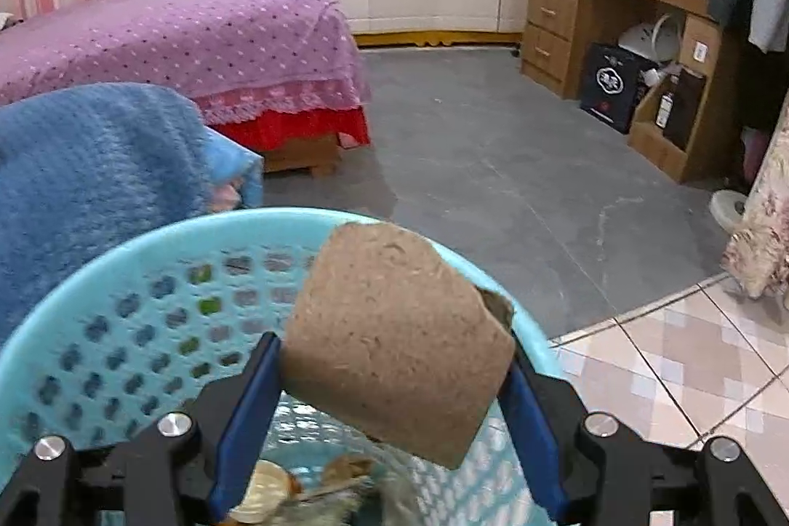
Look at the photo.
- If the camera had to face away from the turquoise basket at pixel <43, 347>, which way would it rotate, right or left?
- Right.
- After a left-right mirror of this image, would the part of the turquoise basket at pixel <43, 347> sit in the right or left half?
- Right.
